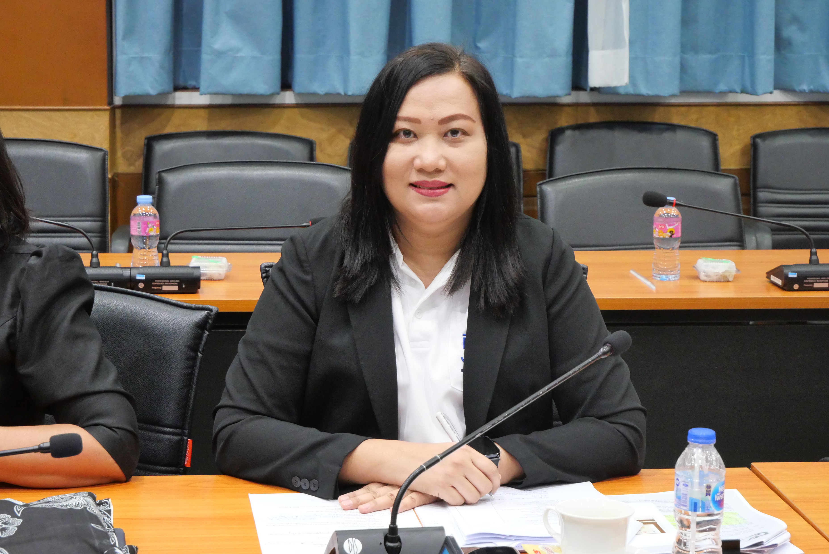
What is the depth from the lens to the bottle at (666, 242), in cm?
435.2
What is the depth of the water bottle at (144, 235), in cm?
434.1
